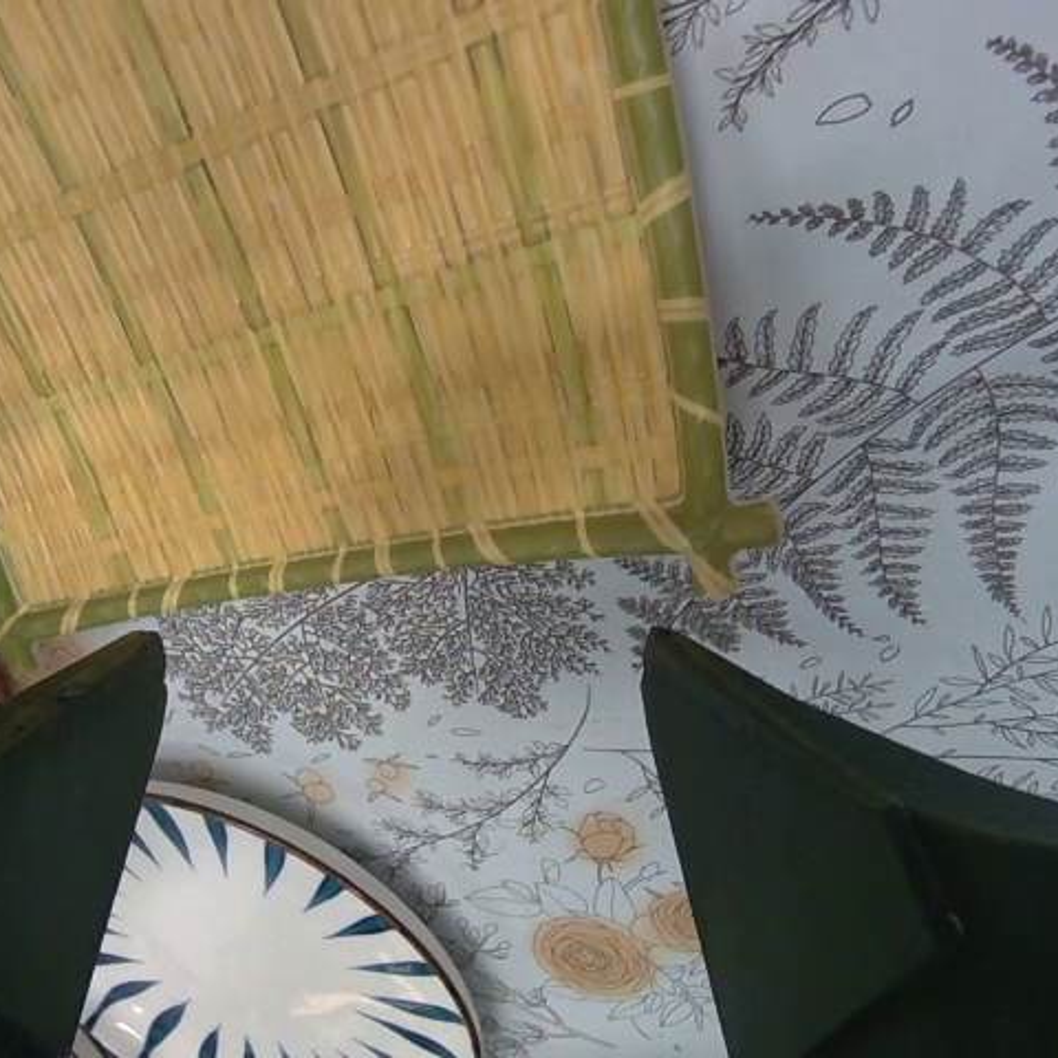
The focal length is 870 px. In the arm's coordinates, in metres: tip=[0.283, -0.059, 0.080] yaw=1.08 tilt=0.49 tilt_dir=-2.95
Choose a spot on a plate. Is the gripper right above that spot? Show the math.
Plate: pixel (256, 946)
Spot straight below the gripper: (485, 509)
Error right in the image ≈ -0.082 m
Error up in the image ≈ -0.203 m
Image right, in the arm's axes = (cos(yaw), sin(yaw)) = (cos(1.08), sin(1.08)) = (0.471, 0.882)
Image up, in the arm's axes = (-sin(yaw), cos(yaw)) = (-0.882, 0.471)
Move = error right * image right + error up * image up = -0.082 * (0.471, 0.882) + (-0.203) * (-0.882, 0.471) = (0.140, -0.168) m
Target = tip + move = (0.283, -0.059) + (0.140, -0.168) = (0.423, -0.227) m
Distance to move = sqrt(0.140^2 + (-0.168)^2) = 0.219 m
Lined up (within 0.02 m)? 0.219 >= 0.02, so no
